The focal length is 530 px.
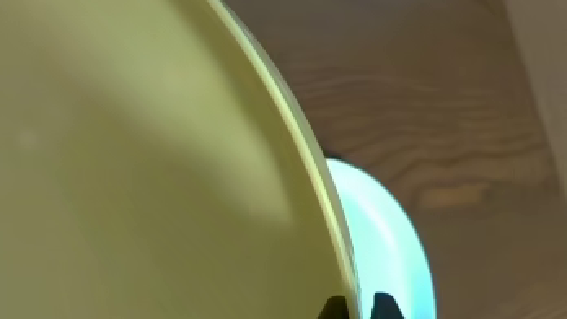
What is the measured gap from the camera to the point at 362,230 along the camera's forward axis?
0.395m

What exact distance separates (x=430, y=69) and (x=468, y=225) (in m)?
0.162

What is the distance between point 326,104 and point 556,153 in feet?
1.160

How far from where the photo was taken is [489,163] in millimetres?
534

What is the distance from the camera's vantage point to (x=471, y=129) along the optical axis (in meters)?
0.535

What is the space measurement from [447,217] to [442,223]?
0.012m

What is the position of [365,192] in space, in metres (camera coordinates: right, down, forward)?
(0.061, 0.024, 0.381)

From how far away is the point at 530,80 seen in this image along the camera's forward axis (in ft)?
2.097

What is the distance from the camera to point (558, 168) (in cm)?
60.9

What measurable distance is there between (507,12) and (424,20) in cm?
19.5

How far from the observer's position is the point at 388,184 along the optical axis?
1.426 ft

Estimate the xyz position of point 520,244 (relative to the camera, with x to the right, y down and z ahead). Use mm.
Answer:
(246, 89, 521)

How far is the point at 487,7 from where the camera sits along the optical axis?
2.108ft

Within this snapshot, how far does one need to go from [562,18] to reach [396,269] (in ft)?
1.362

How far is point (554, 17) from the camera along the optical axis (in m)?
0.610

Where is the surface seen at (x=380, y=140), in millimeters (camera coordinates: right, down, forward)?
(84, -16, 448)

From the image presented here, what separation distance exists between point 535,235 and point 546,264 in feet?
0.109

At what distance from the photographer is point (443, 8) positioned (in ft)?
1.888
